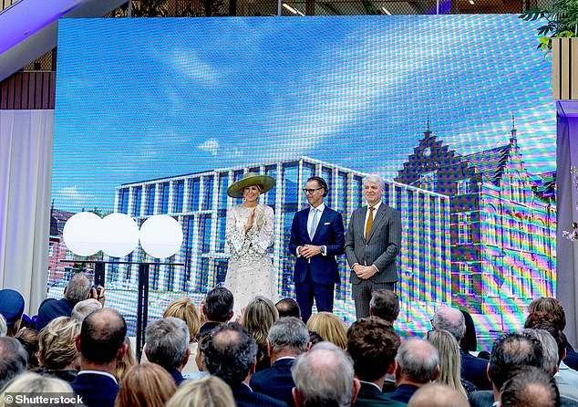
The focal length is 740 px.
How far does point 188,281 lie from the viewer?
8.90 m

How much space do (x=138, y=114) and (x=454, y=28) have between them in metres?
3.93

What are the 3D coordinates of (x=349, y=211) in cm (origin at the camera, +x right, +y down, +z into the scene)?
(70, 9, 854)

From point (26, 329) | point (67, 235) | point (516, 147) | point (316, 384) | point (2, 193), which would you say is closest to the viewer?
point (316, 384)

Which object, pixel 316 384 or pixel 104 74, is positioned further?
pixel 104 74

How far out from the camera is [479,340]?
804 cm

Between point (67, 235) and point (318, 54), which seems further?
point (318, 54)

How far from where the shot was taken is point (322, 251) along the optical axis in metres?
6.61

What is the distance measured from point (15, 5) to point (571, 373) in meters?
7.49

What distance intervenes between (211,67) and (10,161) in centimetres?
302

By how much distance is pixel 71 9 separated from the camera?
9539 millimetres

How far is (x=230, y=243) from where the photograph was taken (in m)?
6.81

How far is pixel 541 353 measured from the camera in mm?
3016

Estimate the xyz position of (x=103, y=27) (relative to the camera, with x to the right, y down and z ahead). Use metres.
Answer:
(-2.32, -2.20, 9.25)

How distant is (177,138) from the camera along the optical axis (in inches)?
356

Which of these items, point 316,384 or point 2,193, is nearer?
point 316,384

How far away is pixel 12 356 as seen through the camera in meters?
2.70

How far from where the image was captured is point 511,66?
829 centimetres

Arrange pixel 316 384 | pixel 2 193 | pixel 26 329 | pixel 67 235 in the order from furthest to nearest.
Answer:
pixel 2 193, pixel 67 235, pixel 26 329, pixel 316 384

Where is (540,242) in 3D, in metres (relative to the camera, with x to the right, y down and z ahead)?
(2.75, 0.42, 8.08)

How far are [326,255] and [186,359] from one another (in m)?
3.65

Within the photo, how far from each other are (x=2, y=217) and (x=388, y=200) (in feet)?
16.6

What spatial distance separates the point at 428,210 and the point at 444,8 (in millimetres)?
2470
